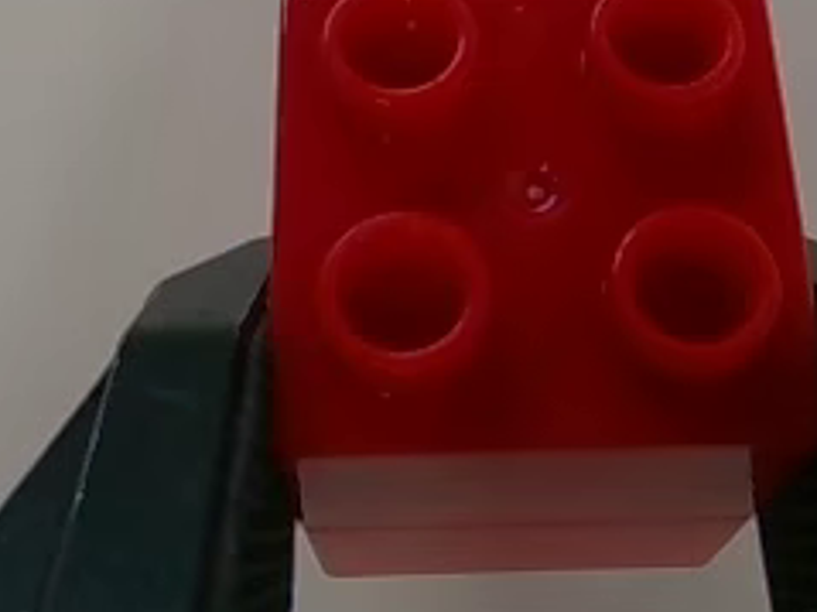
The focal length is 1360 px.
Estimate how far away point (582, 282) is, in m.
0.079
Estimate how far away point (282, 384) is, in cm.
7.7
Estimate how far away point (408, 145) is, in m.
0.082
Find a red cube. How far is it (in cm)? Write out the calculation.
Pixel: (545, 333)
Opposite edges: (273, 278), (806, 263)
Span in pixels = sqrt((806 - 273)^2 + (278 - 263)^2) = 533 px
Actual span ≈ 3.1 cm
Depth = focal length * actual span / span in pixels = 1360 * 3.1 / 533 = 7.9 cm
